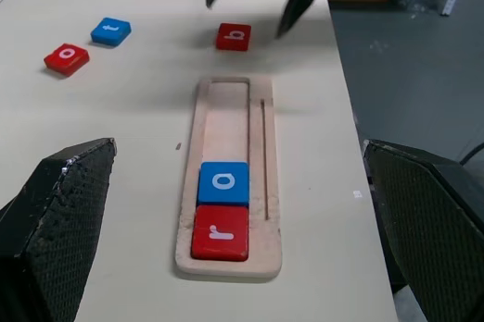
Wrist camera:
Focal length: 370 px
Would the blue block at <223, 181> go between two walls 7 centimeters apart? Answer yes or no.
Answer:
Yes.
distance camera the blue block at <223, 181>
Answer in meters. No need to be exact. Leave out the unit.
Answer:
0.23
